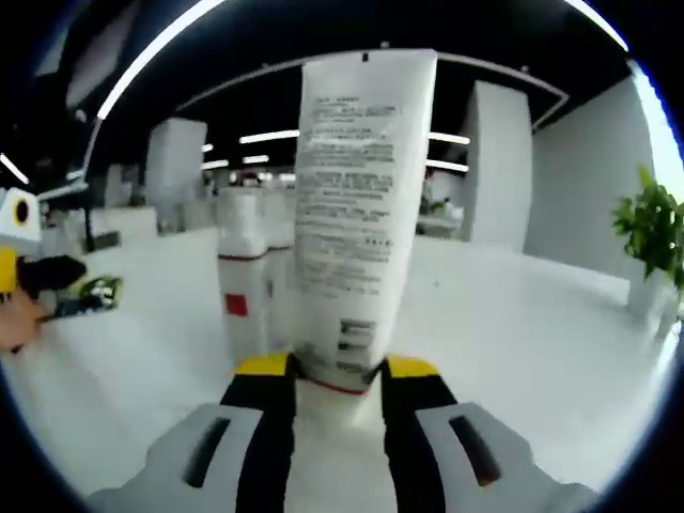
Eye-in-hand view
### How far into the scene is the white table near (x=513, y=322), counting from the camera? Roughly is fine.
About 0.22 m.

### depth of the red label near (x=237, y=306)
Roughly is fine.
About 0.13 m.

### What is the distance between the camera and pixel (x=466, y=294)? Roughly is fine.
About 0.31 m.

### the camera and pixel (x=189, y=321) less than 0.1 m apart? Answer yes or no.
No.

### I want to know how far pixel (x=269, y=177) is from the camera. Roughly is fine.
About 4.51 m.

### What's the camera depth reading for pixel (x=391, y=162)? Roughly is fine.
About 0.06 m.

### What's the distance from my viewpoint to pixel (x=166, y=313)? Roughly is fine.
About 0.19 m.

